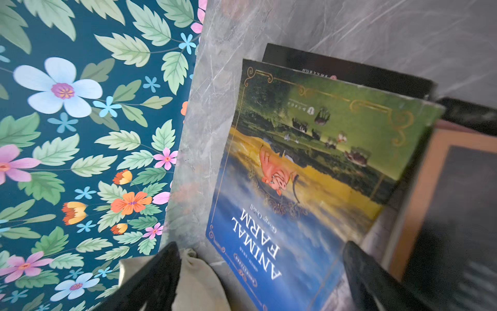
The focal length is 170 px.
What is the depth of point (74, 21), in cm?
23.7
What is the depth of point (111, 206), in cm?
40.7
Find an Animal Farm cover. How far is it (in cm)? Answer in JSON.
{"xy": [309, 175], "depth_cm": 13.0}
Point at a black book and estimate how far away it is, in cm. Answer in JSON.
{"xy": [349, 70], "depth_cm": 13.1}
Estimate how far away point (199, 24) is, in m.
0.318
